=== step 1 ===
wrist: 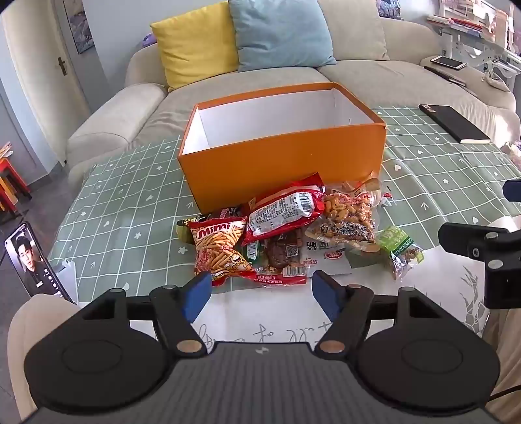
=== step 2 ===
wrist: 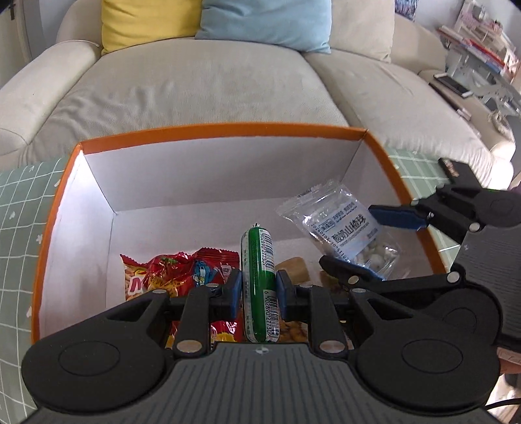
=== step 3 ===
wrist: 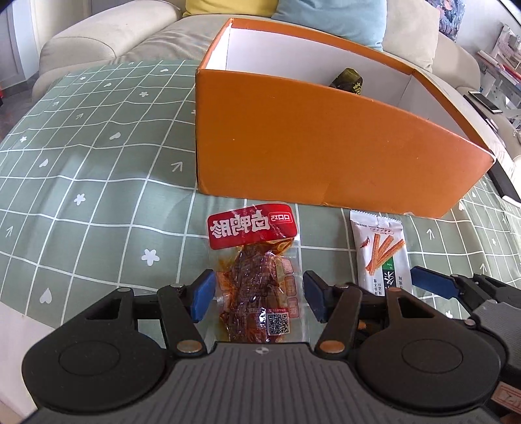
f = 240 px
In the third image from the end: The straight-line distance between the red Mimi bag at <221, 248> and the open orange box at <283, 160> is fourteen centimetres.
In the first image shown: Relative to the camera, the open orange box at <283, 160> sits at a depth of thirty-two centimetres.
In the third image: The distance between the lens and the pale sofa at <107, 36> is forty centimetres.
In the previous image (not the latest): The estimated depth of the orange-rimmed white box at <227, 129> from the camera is twenty centimetres.
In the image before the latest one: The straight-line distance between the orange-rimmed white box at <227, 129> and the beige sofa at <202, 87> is thirty centimetres.
